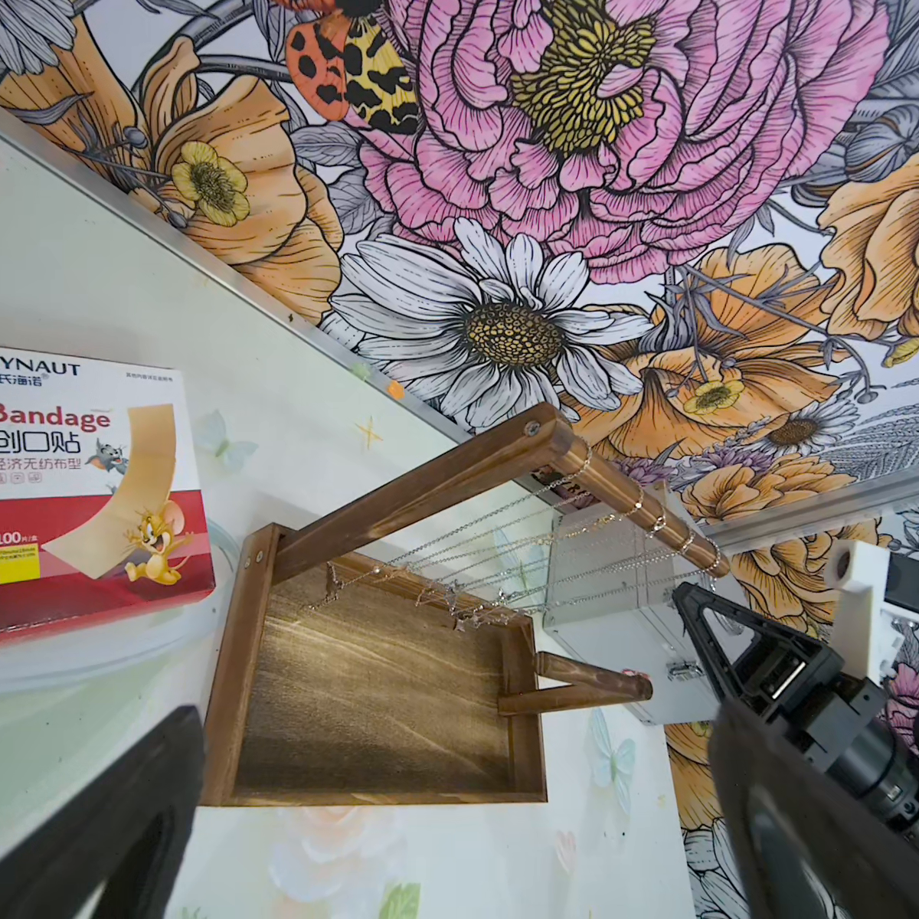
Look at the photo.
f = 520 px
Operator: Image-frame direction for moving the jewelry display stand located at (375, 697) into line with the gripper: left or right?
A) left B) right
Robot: B)
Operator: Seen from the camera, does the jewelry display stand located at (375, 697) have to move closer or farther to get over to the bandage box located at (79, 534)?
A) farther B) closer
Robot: B)
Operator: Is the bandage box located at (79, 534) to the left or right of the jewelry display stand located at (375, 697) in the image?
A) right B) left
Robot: B)
